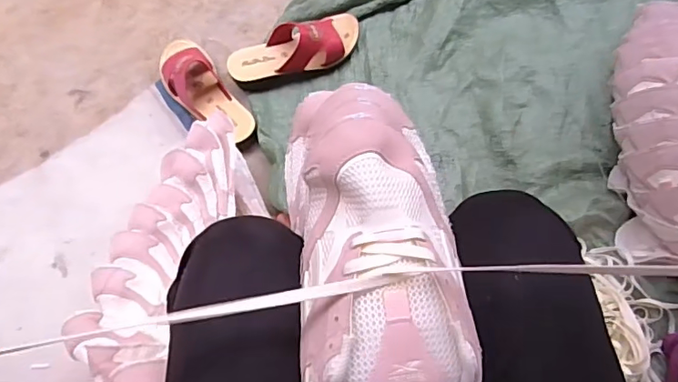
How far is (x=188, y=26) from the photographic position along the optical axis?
38.28 inches

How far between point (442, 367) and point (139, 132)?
73.4 centimetres

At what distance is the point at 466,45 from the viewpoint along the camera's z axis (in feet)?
2.989

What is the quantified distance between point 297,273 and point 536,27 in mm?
732

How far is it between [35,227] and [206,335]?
619 millimetres

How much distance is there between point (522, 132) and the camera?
2.740 feet

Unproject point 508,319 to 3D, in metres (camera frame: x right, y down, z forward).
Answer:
(0.125, 0.095, 0.371)

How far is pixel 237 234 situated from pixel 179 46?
624 millimetres

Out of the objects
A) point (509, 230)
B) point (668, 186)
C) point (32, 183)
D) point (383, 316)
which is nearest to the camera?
point (383, 316)

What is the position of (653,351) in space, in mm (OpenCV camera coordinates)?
(466, 237, 719)

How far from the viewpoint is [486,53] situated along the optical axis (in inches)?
35.63

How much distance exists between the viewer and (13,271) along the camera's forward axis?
0.848 metres

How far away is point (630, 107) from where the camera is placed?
2.393ft

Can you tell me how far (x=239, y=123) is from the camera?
0.853 metres

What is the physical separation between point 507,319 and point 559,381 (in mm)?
57

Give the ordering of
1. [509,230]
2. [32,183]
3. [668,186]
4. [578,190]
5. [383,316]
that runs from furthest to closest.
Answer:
[32,183], [578,190], [668,186], [509,230], [383,316]

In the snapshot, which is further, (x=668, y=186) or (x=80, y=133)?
(x=80, y=133)

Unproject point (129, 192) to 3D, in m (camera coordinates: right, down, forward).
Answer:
(-0.329, 0.003, 0.886)

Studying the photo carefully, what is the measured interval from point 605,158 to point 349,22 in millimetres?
488

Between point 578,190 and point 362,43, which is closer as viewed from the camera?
point 578,190

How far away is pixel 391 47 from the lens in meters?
0.914

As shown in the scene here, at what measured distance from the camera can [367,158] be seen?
36.3 cm

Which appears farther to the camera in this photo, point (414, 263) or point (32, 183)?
point (32, 183)
